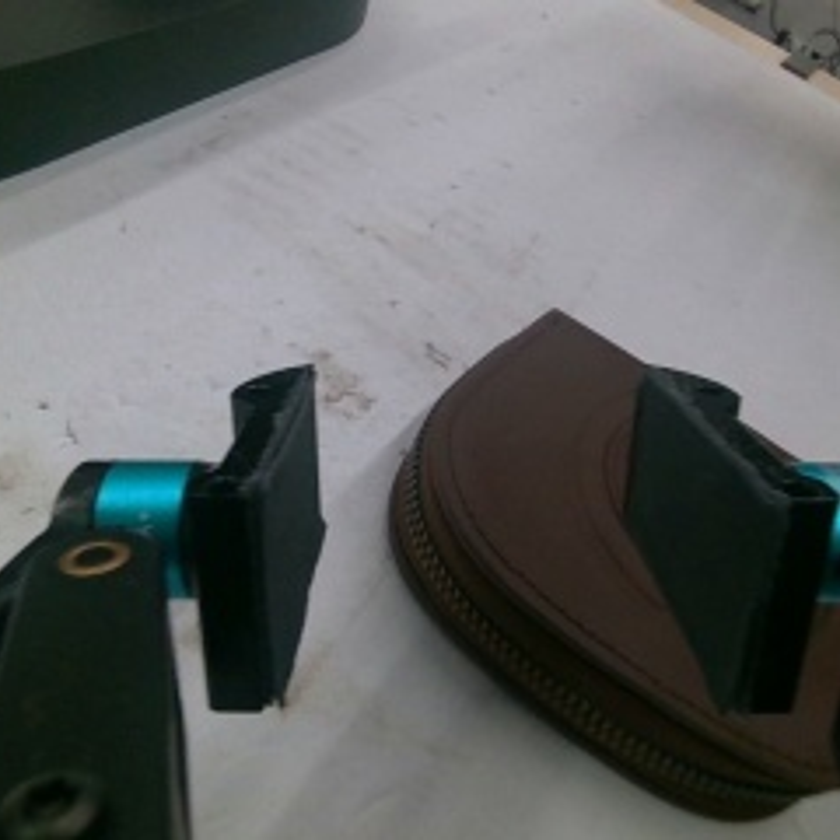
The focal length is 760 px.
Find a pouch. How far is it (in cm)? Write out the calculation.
Position in the image: (544, 526)
Edge pixels: (448, 388), (804, 797)
Size in pixels = √((804 − 448)² + (797 − 388)²) = 542 px
Physical size ≈ 10.1 cm
Depth = focal length × physical size / size in pixels = 760 × 10.1 / 542 = 14.2 cm
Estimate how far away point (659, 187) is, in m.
0.304
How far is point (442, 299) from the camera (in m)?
0.219
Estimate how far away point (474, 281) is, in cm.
22.8
